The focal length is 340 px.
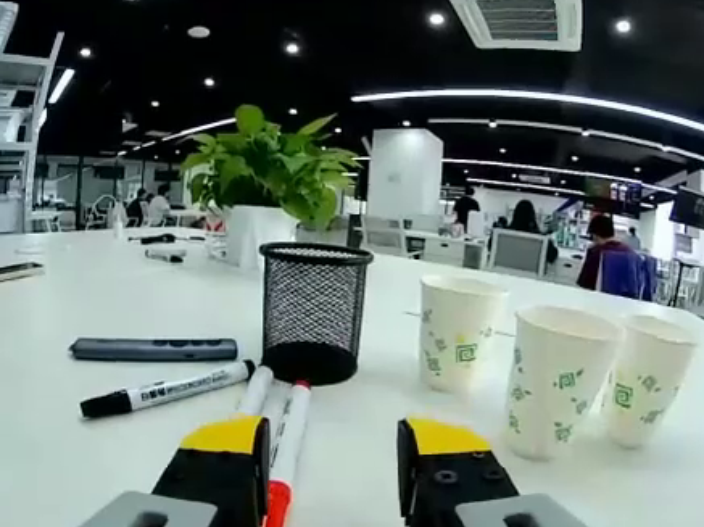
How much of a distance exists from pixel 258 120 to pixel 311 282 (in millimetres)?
514

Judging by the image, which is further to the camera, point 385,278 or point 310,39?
point 310,39

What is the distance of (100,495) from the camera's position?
93mm

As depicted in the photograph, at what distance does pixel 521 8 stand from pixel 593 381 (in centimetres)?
267.9

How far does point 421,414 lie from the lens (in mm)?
215

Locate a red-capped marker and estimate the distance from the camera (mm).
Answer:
(284, 463), 148 mm

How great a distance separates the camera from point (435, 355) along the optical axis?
246mm

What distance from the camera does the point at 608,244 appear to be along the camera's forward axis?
188.3 cm

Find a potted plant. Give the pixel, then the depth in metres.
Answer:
(265, 173), 0.609 metres

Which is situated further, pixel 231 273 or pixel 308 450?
pixel 231 273

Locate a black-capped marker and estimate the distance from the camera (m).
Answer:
(168, 390), 0.183 m

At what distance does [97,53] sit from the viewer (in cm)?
256.4

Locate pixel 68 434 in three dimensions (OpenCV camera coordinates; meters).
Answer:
(-0.157, 0.097, 0.122)

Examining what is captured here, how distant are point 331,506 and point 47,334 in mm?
307

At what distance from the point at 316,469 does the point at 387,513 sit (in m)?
0.045

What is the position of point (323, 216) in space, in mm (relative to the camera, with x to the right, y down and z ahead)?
(-58, -95, 685)

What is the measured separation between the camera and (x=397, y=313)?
1.545 ft

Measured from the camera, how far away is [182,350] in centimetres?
24.4

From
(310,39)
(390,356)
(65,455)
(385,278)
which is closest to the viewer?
(65,455)

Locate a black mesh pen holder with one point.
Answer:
(313,313)

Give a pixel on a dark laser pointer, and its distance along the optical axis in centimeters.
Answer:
[153,348], 23.4 centimeters

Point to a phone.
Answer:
(4, 273)

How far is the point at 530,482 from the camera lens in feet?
0.459
